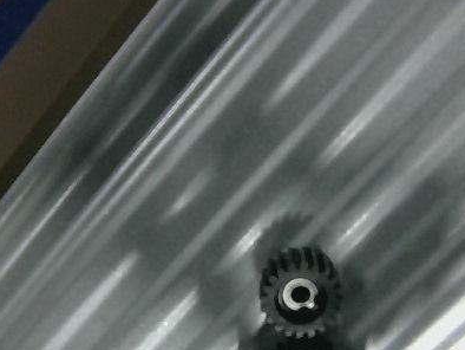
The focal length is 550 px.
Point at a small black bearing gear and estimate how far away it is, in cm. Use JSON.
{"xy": [299, 292], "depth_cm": 14.0}
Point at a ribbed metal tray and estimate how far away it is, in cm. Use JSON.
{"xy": [400, 96], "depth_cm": 13.7}
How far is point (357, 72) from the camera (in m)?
0.136
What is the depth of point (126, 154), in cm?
14.4
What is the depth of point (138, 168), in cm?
14.5
